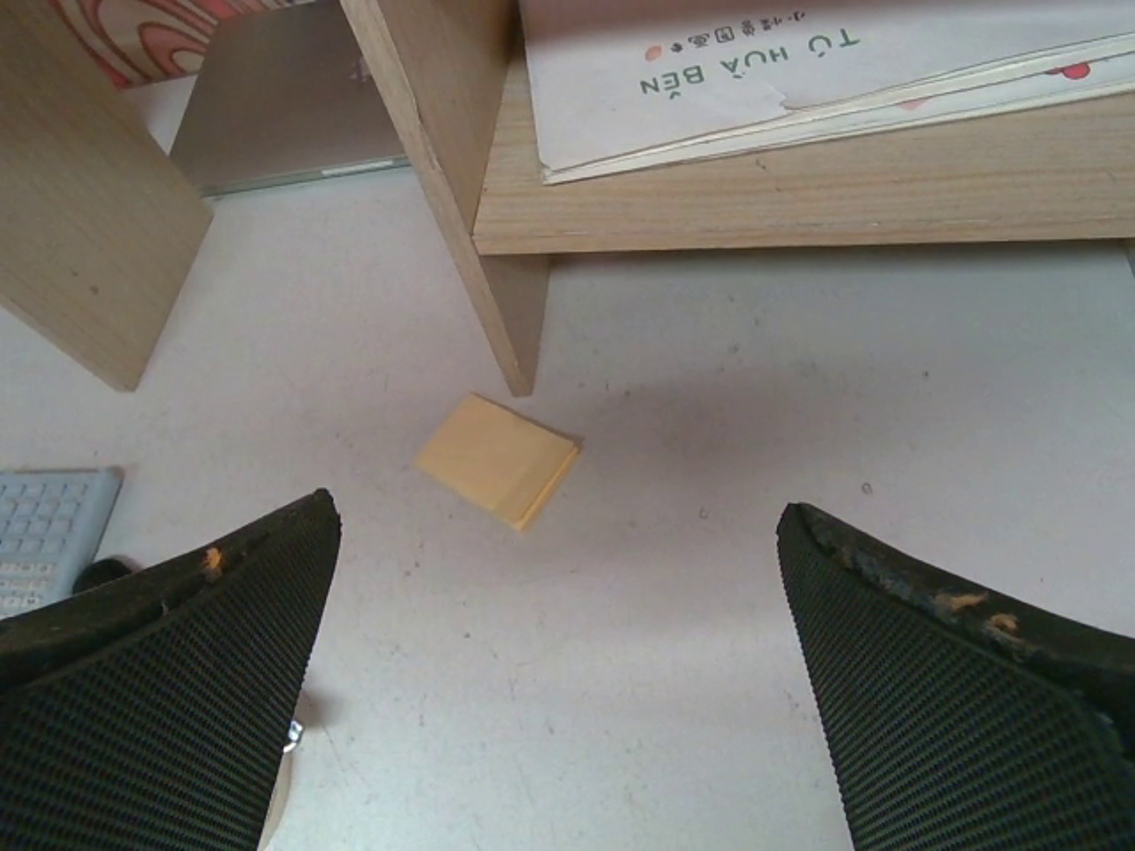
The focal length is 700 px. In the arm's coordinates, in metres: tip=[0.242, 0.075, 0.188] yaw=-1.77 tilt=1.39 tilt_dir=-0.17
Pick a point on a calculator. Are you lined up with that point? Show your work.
Calculator: at (45, 532)
Where the gripper would land if lowered straight down: (630, 674)
Error right in the image ≈ -0.309 m
Error up in the image ≈ 0.073 m
Image right, in the arm's axes = (cos(yaw), sin(yaw)) = (cos(-1.77), sin(-1.77)) = (-0.198, -0.980)
Image up, in the arm's axes = (-sin(yaw), cos(yaw)) = (0.980, -0.198)
Move = error right × image right + error up × image up = -0.309 × (-0.198, -0.980) + 0.073 × (0.980, -0.198) = (0.133, 0.288) m
Goal = tip + move = (0.242, 0.075) + (0.133, 0.288) = (0.375, 0.363) m
Distance to move = √(0.133² + 0.288²) = 0.317 m
Lined up (within 0.02 m)? 0.317 ≥ 0.02, so no
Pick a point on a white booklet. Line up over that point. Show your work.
White booklet: at (781, 71)
Where the gripper would land if lowered straight down: (630, 674)
Error right in the image ≈ 0.076 m
Error up in the image ≈ 0.196 m
Image right, in the arm's axes = (cos(yaw), sin(yaw)) = (cos(-1.77), sin(-1.77)) = (-0.198, -0.980)
Image up, in the arm's axes = (-sin(yaw), cos(yaw)) = (0.980, -0.198)
Move = error right × image right + error up × image up = 0.076 × (-0.198, -0.980) + 0.196 × (0.980, -0.198) = (0.177, -0.113) m
Goal = tip + move = (0.242, 0.075) + (0.177, -0.113) = (0.419, -0.038) m
Distance to move = √(0.177² + (-0.113)²) = 0.210 m
Lined up before moving (within 0.02 m)? 0.210 ≥ 0.02, so no
